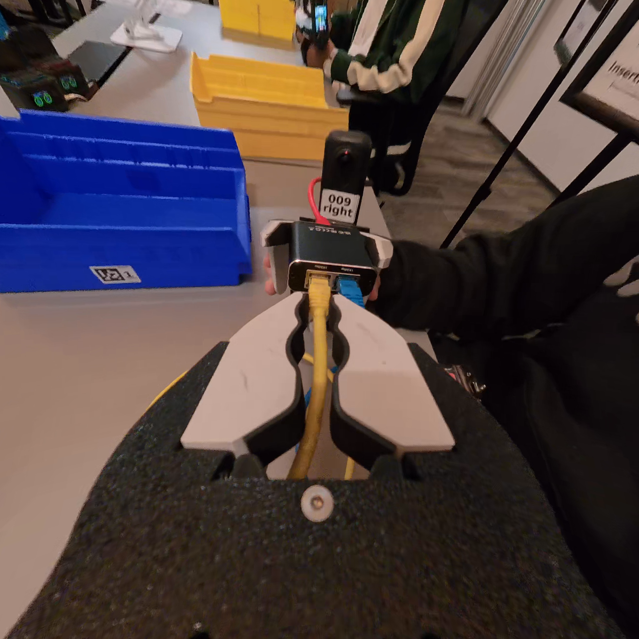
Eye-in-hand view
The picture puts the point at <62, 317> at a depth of 12 in.
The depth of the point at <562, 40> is 28 in.
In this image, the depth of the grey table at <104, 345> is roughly 11 in.
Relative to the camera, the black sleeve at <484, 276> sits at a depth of 14 in.
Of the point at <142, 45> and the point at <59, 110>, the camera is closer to the point at <59, 110>.
